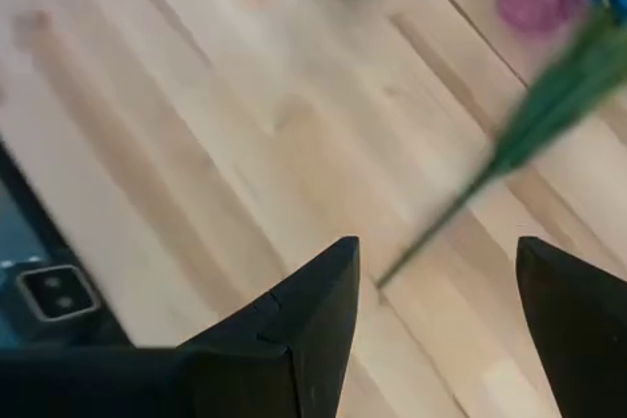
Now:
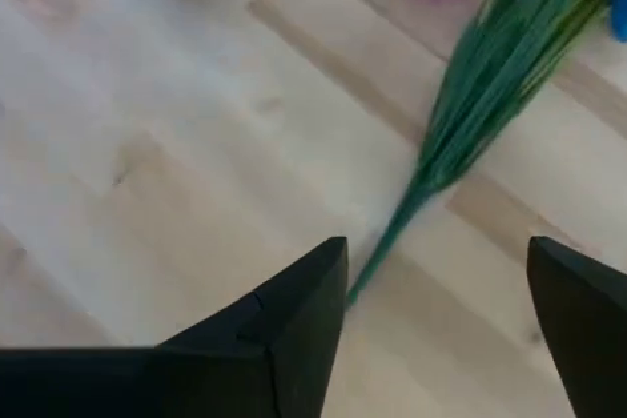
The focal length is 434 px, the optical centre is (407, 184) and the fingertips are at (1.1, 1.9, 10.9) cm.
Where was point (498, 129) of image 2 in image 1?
[553, 140]
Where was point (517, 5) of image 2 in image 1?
[585, 57]
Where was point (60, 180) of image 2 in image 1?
[241, 119]
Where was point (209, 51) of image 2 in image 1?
[356, 45]
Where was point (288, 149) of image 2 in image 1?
[402, 126]
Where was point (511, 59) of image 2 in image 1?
[573, 92]
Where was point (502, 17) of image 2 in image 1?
[573, 64]
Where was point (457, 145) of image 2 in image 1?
[522, 146]
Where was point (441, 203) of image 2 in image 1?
[503, 182]
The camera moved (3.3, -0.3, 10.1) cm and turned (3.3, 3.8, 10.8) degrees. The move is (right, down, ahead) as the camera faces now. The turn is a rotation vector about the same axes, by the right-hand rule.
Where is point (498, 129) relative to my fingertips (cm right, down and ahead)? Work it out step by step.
Match in image 1: (553, 140)
Lens distortion: small, but the parallax is too slight for a reliable depth
Depth by eye ≈ 21.9 cm
Right of the camera = (x - centre x) × depth / focal length = (498 - 407) × 21.9 / 434 = 4.6 cm
Down from the camera = (y - centre y) × depth / focal length = (129 - 184) × 21.9 / 434 = -2.8 cm
From the fingertips = (right, down, depth) - fingertips = (4.6, -2.8, 21.9) - (1.1, 1.9, 10.9) = (3.5, -4.7, 11.0) cm
Between the fingers? no
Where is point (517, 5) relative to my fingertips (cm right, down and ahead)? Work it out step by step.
Match in image 1: (585, 57)
Lens distortion: small
Corrected for the turn = (585, 57) rotated by (-3.3, -3.8, -10.8) degrees = (526, 59)
Disparity in y = 59 - 5 = 54 px
Pixels from centre = 59 - 184 = -125 px
Depth = (focal length × move down - pixels from centre × move ahead) / disparity = (434 × (-0.3) - (-125) × 10.1) / 54 = (-130.2 - (-1262.5)) / 54 = 1132.3 / 54 = 21.0 cm
Right of the camera = (x - centre x) × depth / focal length = (517 - 407) × 21.0 / 434 = 5.3 cm
Down from the camera = (y - centre y) × depth / focal length = (5 - 184) × 21.0 / 434 = -8.7 cm
From the fingertips = (right, down, depth) - fingertips = (5.3, -8.7, 21.0) - (1.1, 1.9, 10.9) = (4.2, -10.6, 10.1) cm
Between the fingers? no
